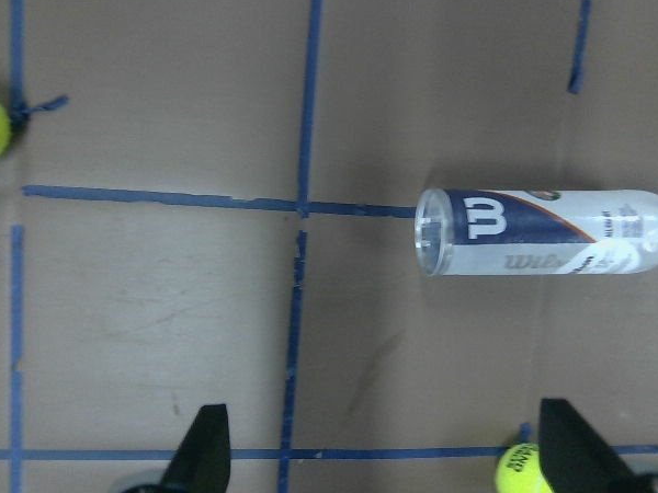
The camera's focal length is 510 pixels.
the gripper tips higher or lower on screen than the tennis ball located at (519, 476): Higher.
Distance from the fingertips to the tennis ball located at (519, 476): 38.1 centimeters.
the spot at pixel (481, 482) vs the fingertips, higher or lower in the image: Lower.
